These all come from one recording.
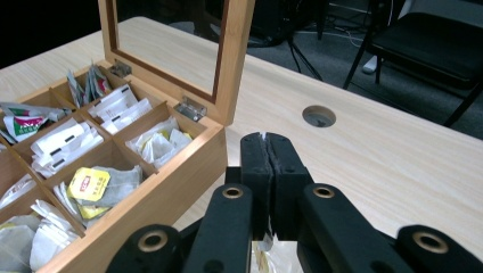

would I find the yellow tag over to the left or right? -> left
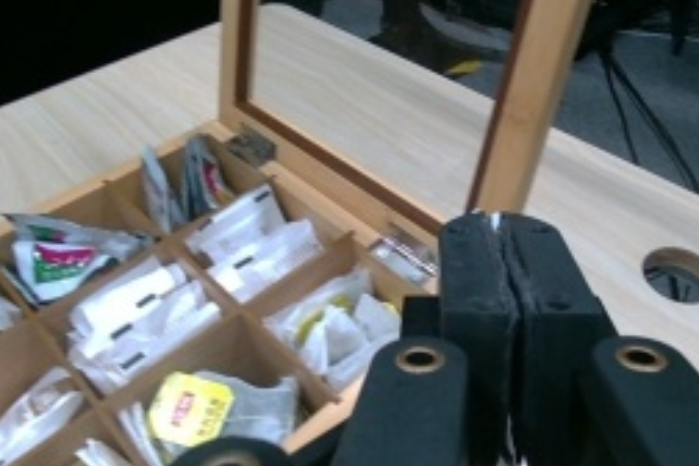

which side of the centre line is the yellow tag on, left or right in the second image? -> left
